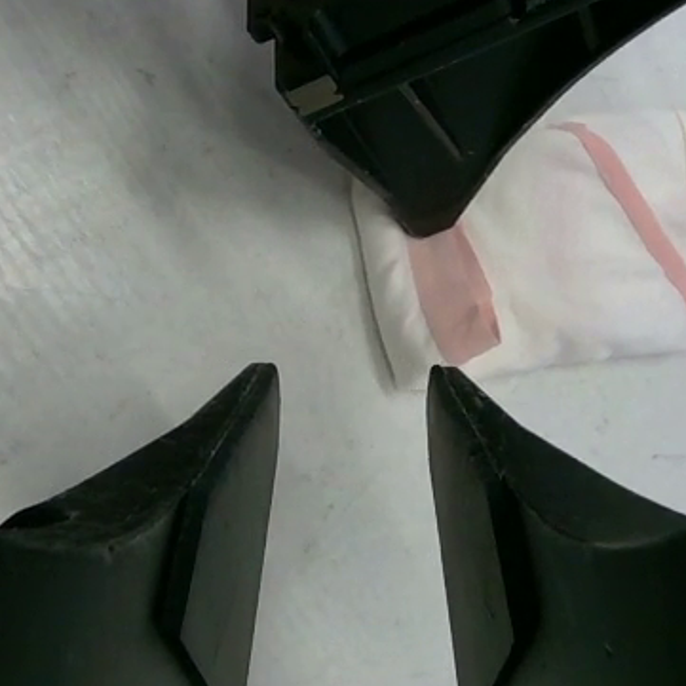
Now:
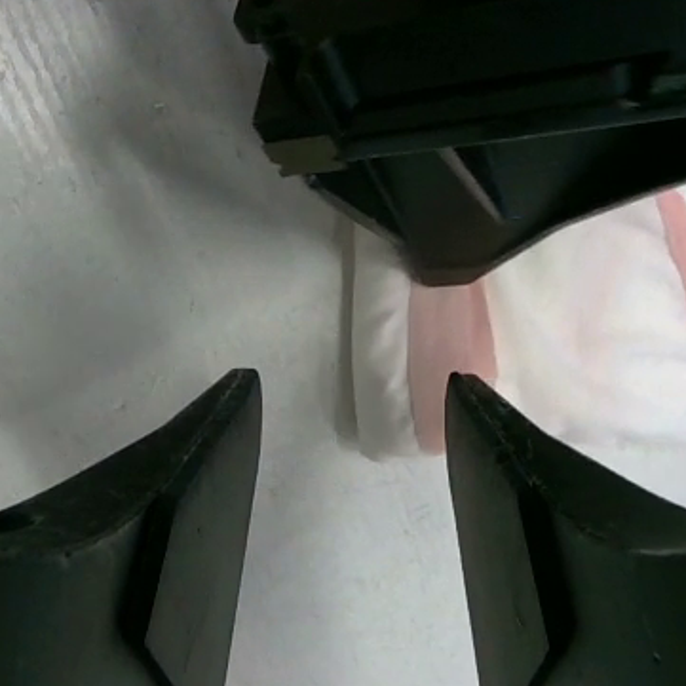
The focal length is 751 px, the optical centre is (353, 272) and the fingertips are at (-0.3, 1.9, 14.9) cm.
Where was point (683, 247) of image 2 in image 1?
[618, 185]
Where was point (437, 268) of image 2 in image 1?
[423, 217]
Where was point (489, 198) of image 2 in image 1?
[447, 136]
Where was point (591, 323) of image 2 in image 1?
[559, 252]
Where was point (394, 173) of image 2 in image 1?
[373, 135]
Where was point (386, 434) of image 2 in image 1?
[415, 358]
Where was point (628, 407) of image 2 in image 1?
[607, 318]
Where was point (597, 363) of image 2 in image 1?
[572, 284]
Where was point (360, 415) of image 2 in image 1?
[395, 350]
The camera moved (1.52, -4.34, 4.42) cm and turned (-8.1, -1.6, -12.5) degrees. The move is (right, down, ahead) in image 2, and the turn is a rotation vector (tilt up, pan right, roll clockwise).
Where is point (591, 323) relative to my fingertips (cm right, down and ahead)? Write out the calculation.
Same point in image 1: (559, 252)
Lens distortion: small
Corrected for the turn = (559, 252) rotated by (8.1, 1.6, 12.5) degrees = (595, 193)
Parallax in y = 193 - 323 = -130 px
Pixels from centre = 193 - 272 = -79 px
Depth = (focal length * move down - pixels from centre * move ahead) / parallax = (751 * (-4.34) - (-79) * 4.42) / (-130) = (-3259.34 - (-349.18)) / (-130) = -2910.16 / (-130) = 22.4 cm
Right of the camera = (x - centre x) * depth / focal length = (591 - 353) * 22.4 / 751 = 7.1 cm
Down from the camera = (y - centre y) * depth / focal length = (323 - 272) * 22.4 / 751 = 1.5 cm
From the fingertips = (right, down, depth) - fingertips = (7.1, 1.5, 22.4) - (-0.3, 1.9, 14.9) = (7.4, -0.4, 7.5) cm
Between the fingers? no
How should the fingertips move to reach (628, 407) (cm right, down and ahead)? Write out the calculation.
Same point in image 1: (607, 318)
Lens distortion: small
Corrected for the turn = (607, 318) rotated by (8.1, 1.6, 12.5) degrees = (625, 269)
Parallax in y = 269 - 407 = -138 px
Pixels from centre = 269 - 272 = -3 px
Depth = (focal length * move down - pixels from centre * move ahead) / parallax = (751 * (-4.34) - (-3) * 4.42) / (-138) = (-3259.34 - (-13.26)) / (-138) = -3246.08 / (-138) = 23.5 cm
Right of the camera = (x - centre x) * depth / focal length = (628 - 353) * 23.5 / 751 = 8.6 cm
Down from the camera = (y - centre y) * depth / focal length = (407 - 272) * 23.5 / 751 = 4.2 cm
From the fingertips = (right, down, depth) - fingertips = (8.6, 4.2, 23.5) - (-0.3, 1.9, 14.9) = (8.9, 2.3, 8.6) cm
Between the fingers? no
